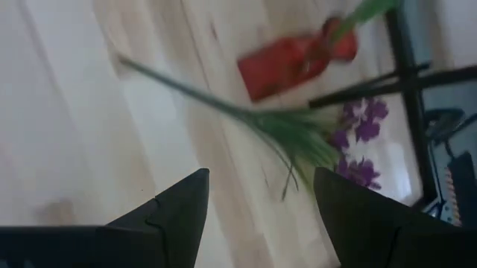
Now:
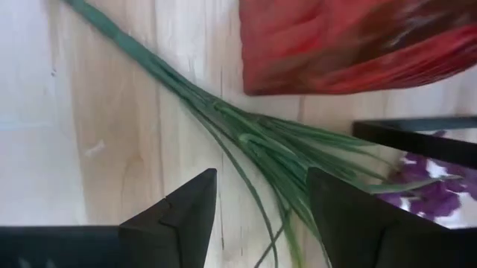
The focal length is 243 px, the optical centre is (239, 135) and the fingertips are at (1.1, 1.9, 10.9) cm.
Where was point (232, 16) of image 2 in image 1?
[236, 67]
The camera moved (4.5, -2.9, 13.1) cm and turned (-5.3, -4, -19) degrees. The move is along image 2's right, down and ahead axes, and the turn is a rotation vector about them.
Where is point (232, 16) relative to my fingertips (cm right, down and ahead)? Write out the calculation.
Same point in image 1: (236, 67)
Lens distortion: small
Without the rotation = (236, 67) rotated by (5.3, 4, 19) degrees = (280, 48)
Parallax in x = 280 - 232 = 48 px
Pixels from centre = 280 - 239 = 41 px
Depth = (focal length * move right - pixels from centre * move ahead) / parallax = (243 * 4.5 - 41 * 13.1) / 48 = (1093.5 - 537.1) / 48 = 556.4 / 48 = 11.6 cm
Right of the camera = (x - centre x) * depth / focal length = (232 - 239) * 11.6 / 243 = -0.3 cm
Down from the camera = (y - centre y) * depth / focal length = (16 - 135) * 11.6 / 243 = -5.7 cm
From the fingertips = (right, down, depth) - fingertips = (-0.3, -5.7, 11.6) - (1.1, 1.9, 10.9) = (-1.4, -7.6, 0.7) cm
Between the fingers? no
